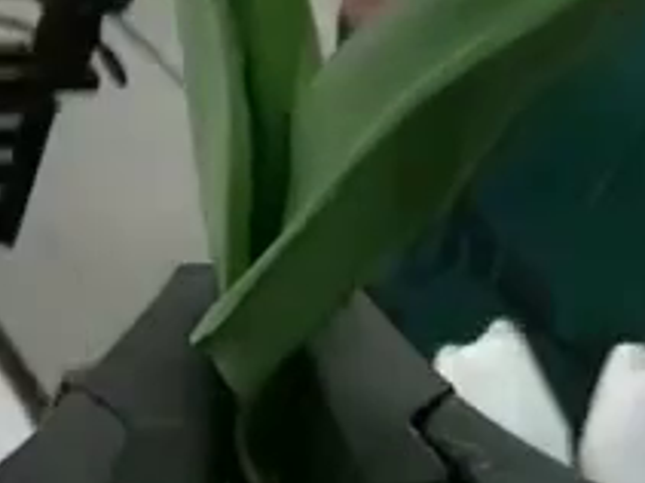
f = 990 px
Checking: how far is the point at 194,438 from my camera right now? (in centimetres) The camera is 6.9 centimetres from the point at 194,438.
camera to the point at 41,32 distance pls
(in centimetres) Around 95.4 centimetres.
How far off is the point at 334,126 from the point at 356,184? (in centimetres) I get 0.7 centimetres.
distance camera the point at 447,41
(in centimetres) I'd say 8.5 centimetres.
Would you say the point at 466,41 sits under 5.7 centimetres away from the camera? No
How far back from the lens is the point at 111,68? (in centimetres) About 99.1 centimetres.
